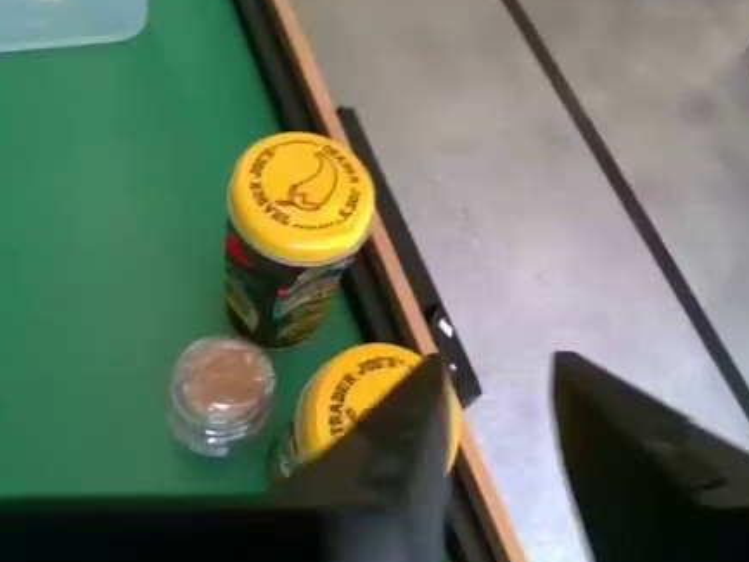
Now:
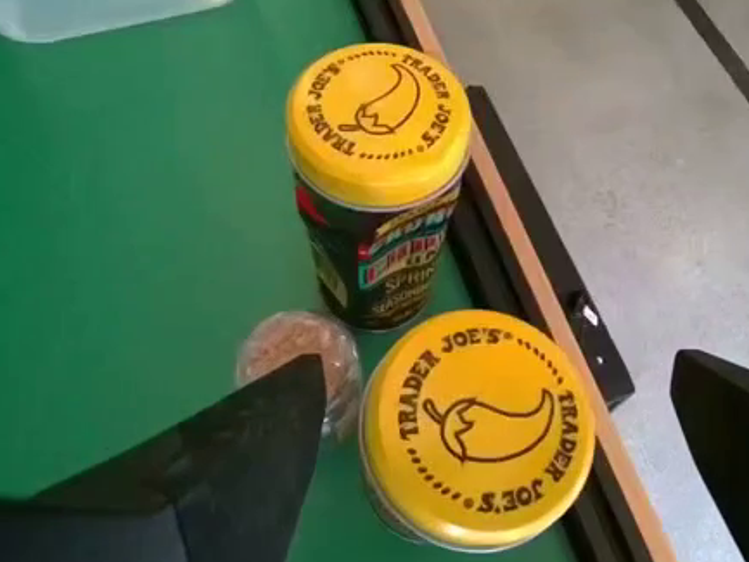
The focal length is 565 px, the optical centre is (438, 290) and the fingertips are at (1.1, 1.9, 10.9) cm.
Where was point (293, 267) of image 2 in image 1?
[200, 291]
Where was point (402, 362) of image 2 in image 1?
[330, 381]
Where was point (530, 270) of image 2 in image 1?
[404, 299]
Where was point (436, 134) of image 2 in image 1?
[350, 210]
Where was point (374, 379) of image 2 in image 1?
[307, 394]
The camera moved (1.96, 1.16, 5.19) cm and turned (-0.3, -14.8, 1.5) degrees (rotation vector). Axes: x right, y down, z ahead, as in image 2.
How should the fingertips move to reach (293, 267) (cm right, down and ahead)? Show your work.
Same point in image 1: (200, 291)
Lens distortion: small
Without the rotation = (200, 291) rotated by (0.3, 14.8, -1.5) degrees = (358, 292)
Parallax in x = 358 − 293 = 65 px
Pixels from centre = 358 − 438 = -80 px
Depth = (focal length × move right − pixels from centre × move ahead) / parallax = (565 × 1.96 − (-80) × 5.19) / 65 = (1107.4 − (-415.2)) / 65 = 1522.6 / 65 = 23.4 cm
Right of the camera = (x − centre x) × depth / focal length = (293 − 438) × 23.4 / 565 = -6.0 cm
Down from the camera = (y − centre y) × depth / focal length = (267 − 290) × 23.4 / 565 = -1.0 cm
Offset = (right, down, depth) − fingertips = (-6.0, -1.0, 23.4) − (1.1, 1.9, 10.9) = (-7.1, -2.9, 12.5) cm
Between the fingers? no
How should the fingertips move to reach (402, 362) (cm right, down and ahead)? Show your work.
Same point in image 1: (330, 381)
Lens distortion: small
Without the rotation = (330, 381) rotated by (0.3, 14.8, -1.5) degrees = (480, 377)
Parallax in x = 480 − 402 = 78 px
Pixels from centre = 480 − 438 = 42 px
Depth = (focal length × move right − pixels from centre × move ahead) / parallax = (565 × 1.96 − 42 × 5.19) / 78 = (1107.4 − 217.98) / 78 = 889.42 / 78 = 11.4 cm
Right of the camera = (x − centre x) × depth / focal length = (402 − 438) × 11.4 / 565 = -0.7 cm
Down from the camera = (y − centre y) × depth / focal length = (362 − 290) × 11.4 / 565 = 1.5 cm
Offset = (right, down, depth) − fingertips = (-0.7, 1.5, 11.4) − (1.1, 1.9, 10.9) = (-1.8, -0.4, 0.5) cm
Between the fingers? maybe
